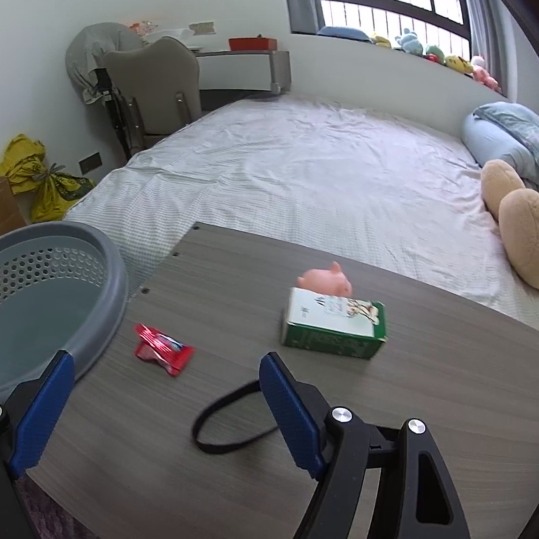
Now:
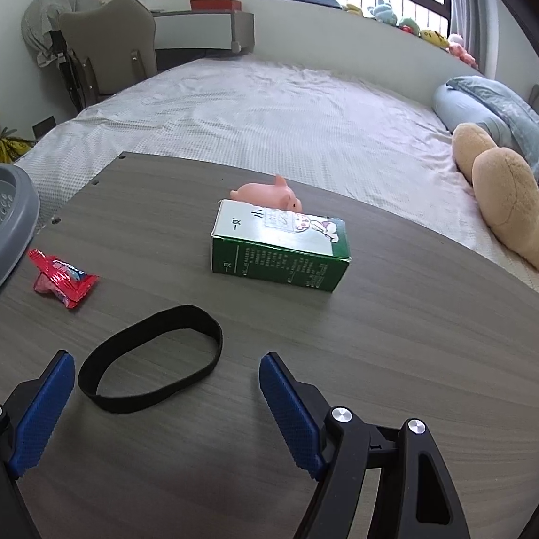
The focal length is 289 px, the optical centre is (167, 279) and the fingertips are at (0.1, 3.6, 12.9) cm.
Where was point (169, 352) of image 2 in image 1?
[256, 411]
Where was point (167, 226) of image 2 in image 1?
[246, 304]
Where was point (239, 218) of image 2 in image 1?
[306, 307]
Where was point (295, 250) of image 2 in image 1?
[347, 333]
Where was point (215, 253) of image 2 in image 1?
[288, 334]
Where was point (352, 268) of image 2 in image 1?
[387, 338]
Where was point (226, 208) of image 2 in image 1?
[296, 297]
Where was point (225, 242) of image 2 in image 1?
[297, 328]
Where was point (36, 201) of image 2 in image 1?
[124, 268]
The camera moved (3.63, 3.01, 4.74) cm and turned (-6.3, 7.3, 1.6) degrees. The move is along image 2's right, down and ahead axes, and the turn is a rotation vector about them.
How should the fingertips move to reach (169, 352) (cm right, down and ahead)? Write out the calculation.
In image 1: (256, 411)
Lens distortion: too large to triangulate
Depth: about 14.4 cm
Right of the camera = (x - centre x) * depth / focal length = (169 - 167) * 14.4 / 289 = 0.1 cm
Down from the camera = (y - centre y) * depth / focal length = (352 - 279) * 14.4 / 289 = 3.6 cm
From the fingertips = (right, down, depth) - fingertips = (0.1, 3.6, 14.4) - (0.1, 3.6, 12.9) = (0.0, 0.0, 1.5) cm
Between the fingers? maybe
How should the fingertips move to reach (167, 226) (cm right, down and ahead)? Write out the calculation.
In image 1: (246, 304)
Lens distortion: small
With the camera's turn undone = (246, 304) rotated by (6.3, -7.3, -1.6) degrees = (208, 270)
Disparity in y = 270 - 226 = 44 px
Pixels from centre = 270 - 279 = -9 px
Depth = (focal length * move down - pixels from centre * move ahead) / disparity = (289 * 3.01 - (-9) * 4.74) / 44 = (869.89 - (-42.66)) / 44 = 912.55 / 44 = 20.7 cm
Right of the camera = (x - centre x) * depth / focal length = (167 - 167) * 20.7 / 289 = 0.0 cm
Down from the camera = (y - centre y) * depth / focal length = (226 - 279) * 20.7 / 289 = -3.8 cm
From the fingertips = (right, down, depth) - fingertips = (0.0, -3.8, 20.7) - (0.1, 3.6, 12.9) = (-0.1, -7.4, 7.8) cm
Between the fingers? no
